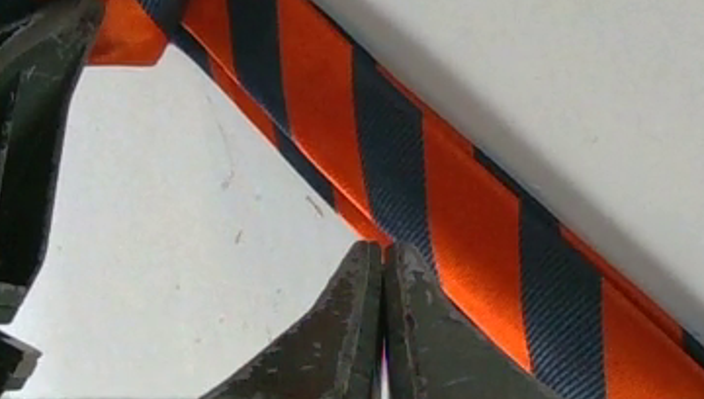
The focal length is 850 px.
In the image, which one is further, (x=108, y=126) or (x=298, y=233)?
(x=108, y=126)

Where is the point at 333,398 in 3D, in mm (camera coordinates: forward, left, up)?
(82, 2, -19)

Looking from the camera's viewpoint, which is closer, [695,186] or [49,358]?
[695,186]

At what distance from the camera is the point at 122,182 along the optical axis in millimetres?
305

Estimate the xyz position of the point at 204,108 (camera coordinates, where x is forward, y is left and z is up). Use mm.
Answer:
(264, 46, 29)

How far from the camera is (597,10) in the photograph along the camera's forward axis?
174 millimetres

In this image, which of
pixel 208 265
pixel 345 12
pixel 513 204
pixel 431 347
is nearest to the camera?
pixel 431 347

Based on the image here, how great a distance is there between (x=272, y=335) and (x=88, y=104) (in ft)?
0.36

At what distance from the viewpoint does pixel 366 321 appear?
0.10 metres

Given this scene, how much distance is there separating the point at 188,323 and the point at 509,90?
0.523 ft

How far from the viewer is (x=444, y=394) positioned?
8.2 cm

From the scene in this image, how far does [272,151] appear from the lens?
0.25m

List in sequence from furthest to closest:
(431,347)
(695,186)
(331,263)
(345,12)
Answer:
(331,263) → (345,12) → (695,186) → (431,347)

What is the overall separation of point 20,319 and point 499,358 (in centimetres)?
33.6

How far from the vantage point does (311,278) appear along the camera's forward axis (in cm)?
25.4

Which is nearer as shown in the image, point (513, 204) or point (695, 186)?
point (695, 186)

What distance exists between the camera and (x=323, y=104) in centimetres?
21.8

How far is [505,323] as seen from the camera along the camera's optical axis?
197 millimetres

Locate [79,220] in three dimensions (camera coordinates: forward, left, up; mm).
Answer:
(330, 105, -8)

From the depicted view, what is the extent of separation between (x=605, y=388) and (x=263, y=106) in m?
0.11

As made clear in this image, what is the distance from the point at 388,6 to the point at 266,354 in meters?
0.13

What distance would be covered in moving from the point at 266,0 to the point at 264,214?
0.07 meters

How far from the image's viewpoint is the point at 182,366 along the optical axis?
1.023 feet
